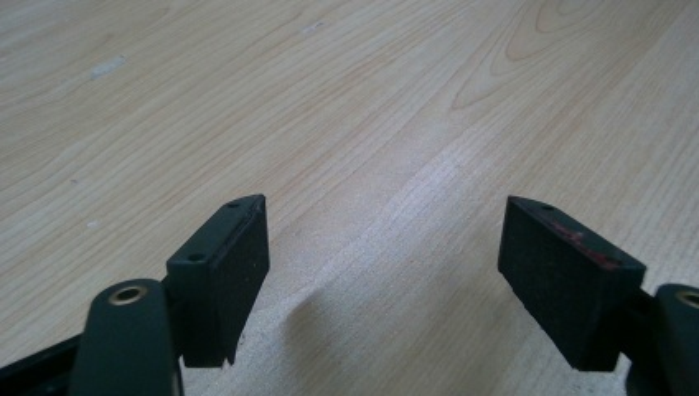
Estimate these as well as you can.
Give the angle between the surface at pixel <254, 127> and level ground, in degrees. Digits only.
0
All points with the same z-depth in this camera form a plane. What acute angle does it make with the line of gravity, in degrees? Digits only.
54
